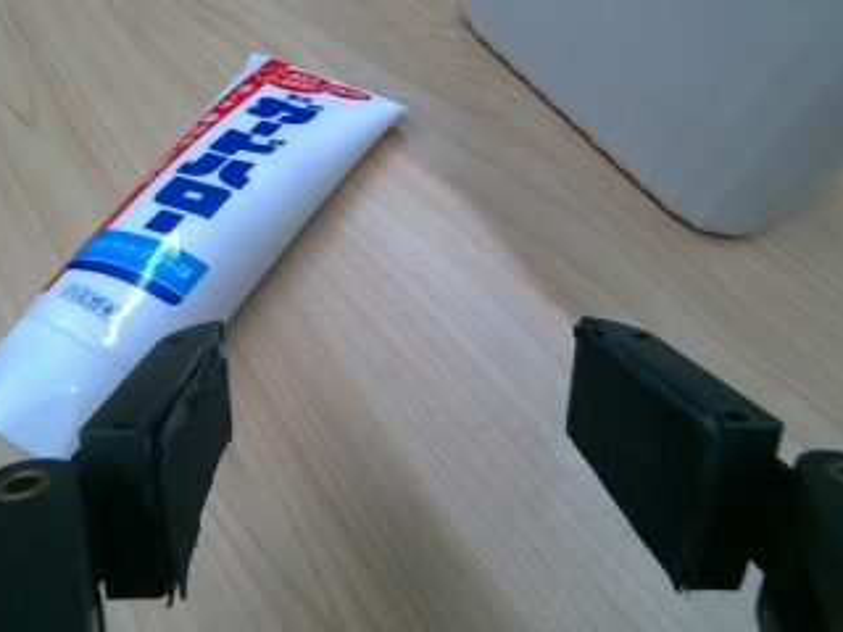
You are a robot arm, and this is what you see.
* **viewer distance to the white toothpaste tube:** 14 cm
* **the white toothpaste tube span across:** 4 cm
